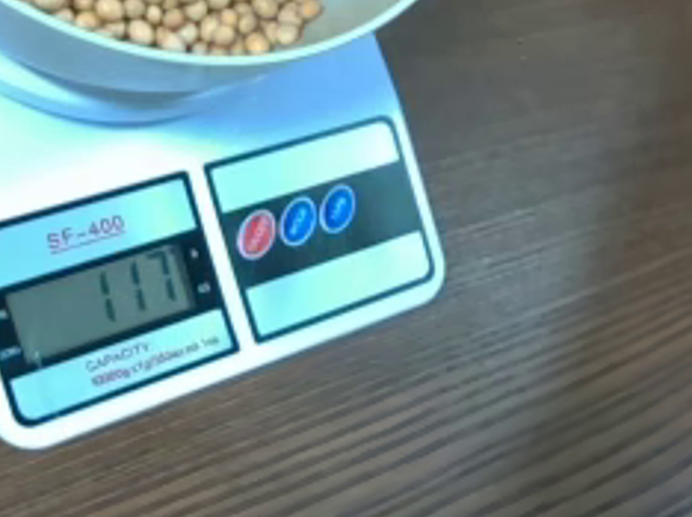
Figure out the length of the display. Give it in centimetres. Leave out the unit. 5.0
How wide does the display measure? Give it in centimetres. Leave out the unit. 2.1
